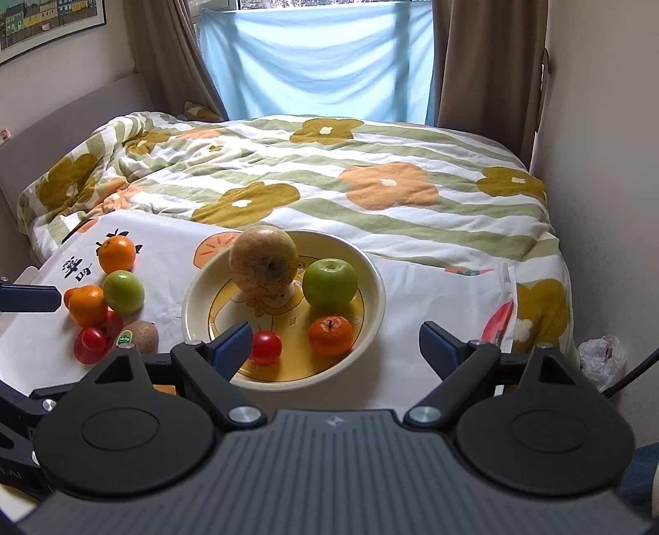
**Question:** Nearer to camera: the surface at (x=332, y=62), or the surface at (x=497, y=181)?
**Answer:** The surface at (x=497, y=181)

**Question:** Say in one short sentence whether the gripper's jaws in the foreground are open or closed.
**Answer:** The gripper's jaws are open.

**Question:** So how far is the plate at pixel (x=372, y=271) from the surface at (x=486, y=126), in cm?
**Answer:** 127.4 cm

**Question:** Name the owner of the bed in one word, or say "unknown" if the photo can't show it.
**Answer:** Unknown

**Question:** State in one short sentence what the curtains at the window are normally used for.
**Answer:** They are used to block light and give privacy.

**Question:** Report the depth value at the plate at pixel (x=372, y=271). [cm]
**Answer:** 30.5 cm

